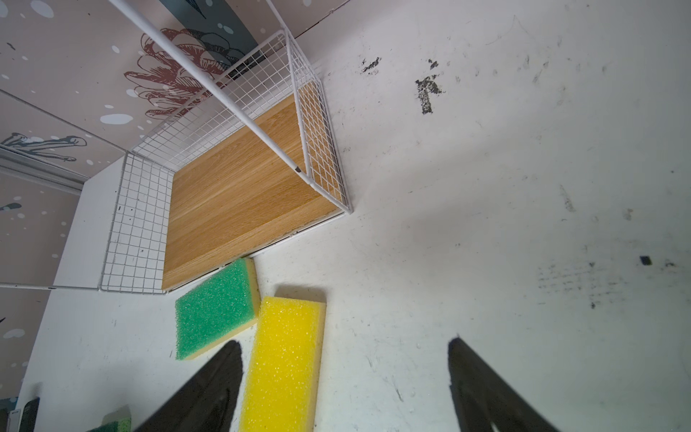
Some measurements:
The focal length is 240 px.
From the lens, pixel (71,262) is about 52.7 cm away.
From the lens, pixel (493,374) is about 7.4 cm away.
From the lens, pixel (503,277) is about 18.8 cm away.
From the lens, pixel (360,323) is about 22.4 cm away.
From the lens, pixel (280,187) is about 29.9 cm away.
